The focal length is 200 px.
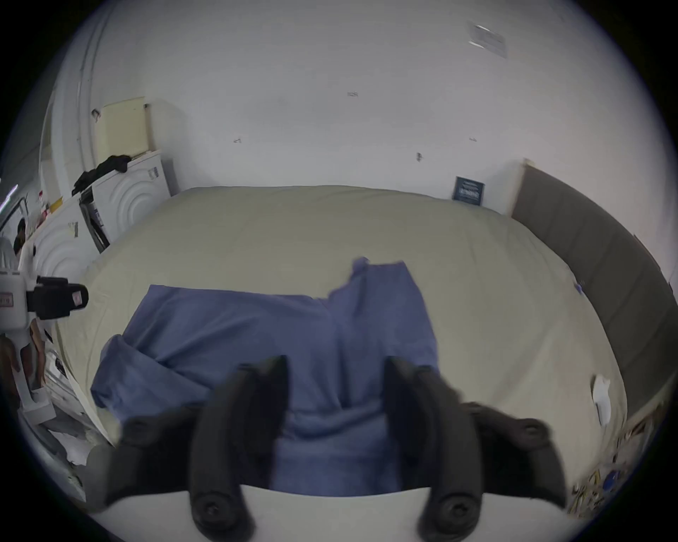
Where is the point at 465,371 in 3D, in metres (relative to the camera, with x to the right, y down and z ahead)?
(0.200, 0.157, 0.250)

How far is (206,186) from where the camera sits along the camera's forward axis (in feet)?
3.561

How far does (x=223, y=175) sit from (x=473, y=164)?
143.8 centimetres

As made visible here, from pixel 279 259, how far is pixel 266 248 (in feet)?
0.219

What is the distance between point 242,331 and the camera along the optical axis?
259mm

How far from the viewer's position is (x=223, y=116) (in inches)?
30.96

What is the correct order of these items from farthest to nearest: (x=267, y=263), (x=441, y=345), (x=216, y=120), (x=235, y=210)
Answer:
(x=216, y=120), (x=235, y=210), (x=267, y=263), (x=441, y=345)

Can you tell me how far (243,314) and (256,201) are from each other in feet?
1.985

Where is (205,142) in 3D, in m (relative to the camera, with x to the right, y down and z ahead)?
(-0.825, -0.802, 0.889)

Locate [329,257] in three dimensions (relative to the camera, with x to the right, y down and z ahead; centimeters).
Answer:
(-2.1, -3.4, 46.5)

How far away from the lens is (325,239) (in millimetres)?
524

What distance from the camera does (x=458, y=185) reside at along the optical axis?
2.881ft

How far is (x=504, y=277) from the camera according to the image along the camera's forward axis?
412 millimetres

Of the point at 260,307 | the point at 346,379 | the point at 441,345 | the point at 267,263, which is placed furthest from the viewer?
the point at 267,263

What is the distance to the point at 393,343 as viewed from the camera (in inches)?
11.28

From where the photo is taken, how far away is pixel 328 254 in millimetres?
470

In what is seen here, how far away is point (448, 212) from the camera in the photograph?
729mm

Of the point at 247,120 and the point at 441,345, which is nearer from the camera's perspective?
the point at 441,345

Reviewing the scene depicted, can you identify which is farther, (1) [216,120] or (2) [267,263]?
(1) [216,120]

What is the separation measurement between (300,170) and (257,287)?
32.18 inches

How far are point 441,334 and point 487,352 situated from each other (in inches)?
3.75

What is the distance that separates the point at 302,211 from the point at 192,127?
3.525ft

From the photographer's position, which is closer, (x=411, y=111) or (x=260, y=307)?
(x=260, y=307)
